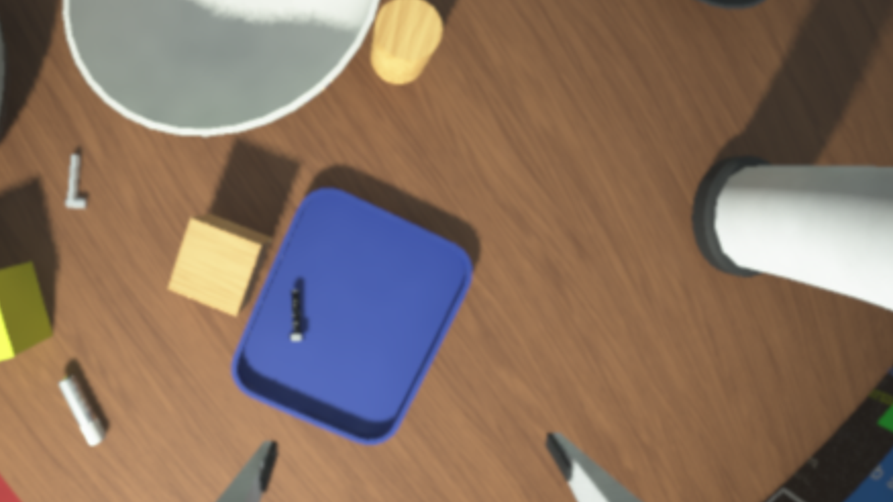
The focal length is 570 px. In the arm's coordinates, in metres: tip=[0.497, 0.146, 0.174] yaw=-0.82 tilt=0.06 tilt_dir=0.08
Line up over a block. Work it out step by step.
Block: at (219, 264)
Going straight down, the gripper lands at: (380, 302)
Error right in the image ≈ -0.092 m
Error up in the image ≈ 0.031 m
Image right, in the arm's axes = (cos(yaw), sin(yaw)) = (cos(-0.82), sin(-0.82)) = (0.682, -0.731)
Image up, in the arm's axes = (-sin(yaw), cos(yaw)) = (0.731, 0.682)
Move = error right · image right + error up · image up = -0.092 · (0.682, -0.731) + 0.031 · (0.731, 0.682) = (-0.040, 0.088) m
New position = tip + move = (0.497, 0.146) + (-0.040, 0.088) = (0.457, 0.234) m
Distance to move = √((-0.040)² + 0.088²) = 0.097 m
Lined up to begin with (within 0.02 m)? 0.097 ≥ 0.02, so no
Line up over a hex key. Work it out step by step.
Hex key: at (74, 186)
Going straight down, the gripper lands at: (380, 302)
Error right in the image ≈ -0.204 m
Error up in the image ≈ 0.081 m
Image right, in the arm's axes = (cos(yaw), sin(yaw)) = (cos(-0.82), sin(-0.82)) = (0.682, -0.731)
Image up, in the arm's axes = (-sin(yaw), cos(yaw)) = (0.731, 0.682)
Move = error right · image right + error up · image up = -0.204 · (0.682, -0.731) + 0.081 · (0.731, 0.682) = (-0.080, 0.204) m
New position = tip + move = (0.497, 0.146) + (-0.080, 0.204) = (0.417, 0.350) m
Distance to move = √((-0.080)² + 0.204²) = 0.219 m
Lined up to begin with (within 0.02 m)? 0.219 ≥ 0.02, so no
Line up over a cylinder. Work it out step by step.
Cylinder: at (404, 39)
Going straight down, the gripper lands at: (380, 302)
Error right in the image ≈ 0.012 m
Error up in the image ≈ 0.150 m
Image right, in the arm's axes = (cos(yaw), sin(yaw)) = (cos(-0.82), sin(-0.82)) = (0.682, -0.731)
Image up, in the arm's axes = (-sin(yaw), cos(yaw)) = (0.731, 0.682)
Move = error right · image right + error up · image up = 0.012 · (0.682, -0.731) + 0.150 · (0.731, 0.682) = (0.118, 0.094) m
New position = tip + move = (0.497, 0.146) + (0.118, 0.094) = (0.615, 0.240) m
Distance to move = √(0.118² + 0.094²) = 0.151 m
Lined up to begin with (within 0.02 m)? 0.151 ≥ 0.02, so no
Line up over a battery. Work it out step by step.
Battery: at (82, 409)
Going straight down, the gripper lands at: (380, 302)
Error right in the image ≈ -0.210 m
Error up in the image ≈ -0.073 m
Image right, in the arm's axes = (cos(yaw), sin(yaw)) = (cos(-0.82), sin(-0.82)) = (0.682, -0.731)
Image up, in the arm's axes = (-sin(yaw), cos(yaw)) = (0.731, 0.682)
Move = error right · image right + error up · image up = -0.210 · (0.682, -0.731) + (-0.073) · (0.731, 0.682) = (-0.197, 0.104) m
New position = tip + move = (0.497, 0.146) + (-0.197, 0.104) = (0.300, 0.250) m
Distance to move = √((-0.197)² + 0.104²) = 0.223 m
Lined up to begin with (within 0.02 m)? 0.223 ≥ 0.02, so no
